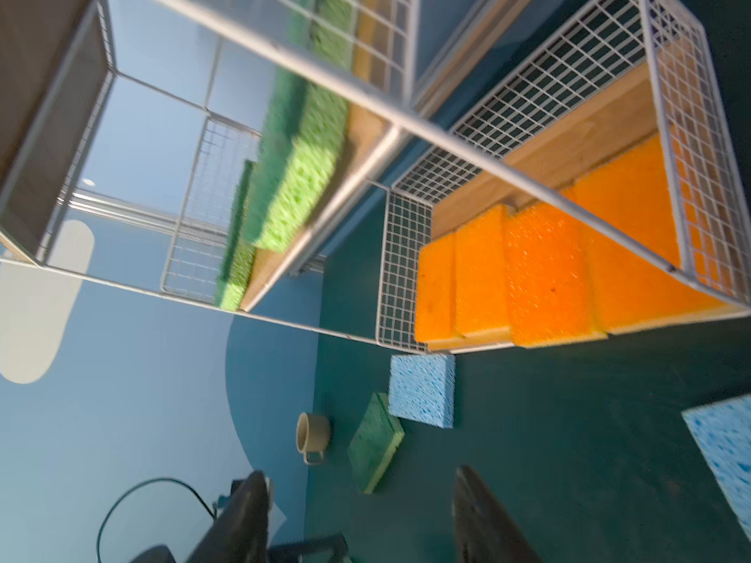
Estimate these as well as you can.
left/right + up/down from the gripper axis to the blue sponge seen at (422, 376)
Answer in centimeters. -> right: 8.6 centimeters; down: 19.6 centimeters
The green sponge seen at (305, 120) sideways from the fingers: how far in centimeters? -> left: 1.5 centimeters
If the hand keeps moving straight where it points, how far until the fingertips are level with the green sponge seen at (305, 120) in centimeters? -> 6.0 centimeters
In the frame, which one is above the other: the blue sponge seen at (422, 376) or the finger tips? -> the blue sponge seen at (422, 376)
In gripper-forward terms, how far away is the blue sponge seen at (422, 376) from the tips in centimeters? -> 28.9 centimeters
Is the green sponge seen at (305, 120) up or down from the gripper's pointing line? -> up
